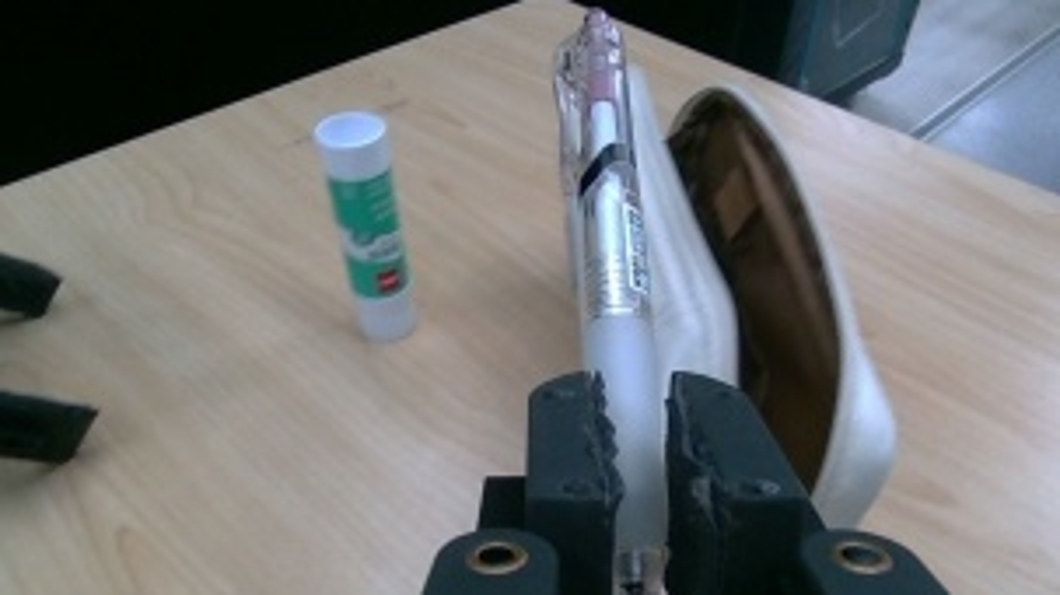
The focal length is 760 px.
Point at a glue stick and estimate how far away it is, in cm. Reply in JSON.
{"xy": [351, 134], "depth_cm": 27.4}
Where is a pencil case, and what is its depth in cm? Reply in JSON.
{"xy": [767, 341], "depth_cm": 23.9}
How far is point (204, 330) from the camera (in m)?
0.339
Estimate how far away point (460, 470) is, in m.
0.290
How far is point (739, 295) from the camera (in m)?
0.261
